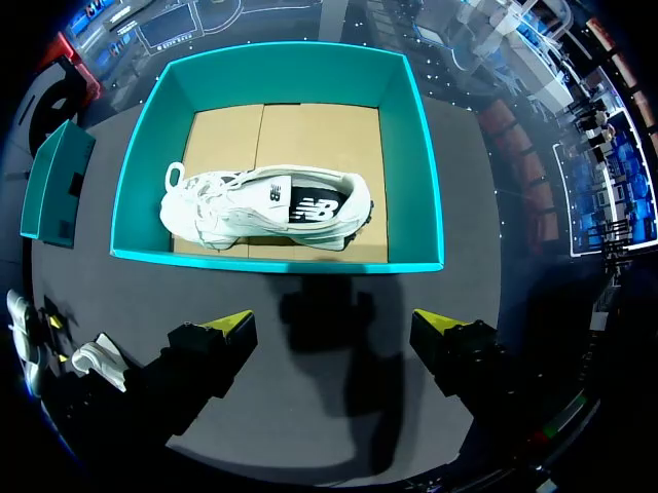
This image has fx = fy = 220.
- camera range to the point at [184, 225]: 0.232 m
- farther one between the point at [509, 285] and the point at [185, 151]: the point at [509, 285]
- distance the point at [334, 423] to the point at [184, 225]: 0.403 m
- depth of the point at [286, 179]: 0.227 m
- the point at [334, 423] range from camera: 0.284 m
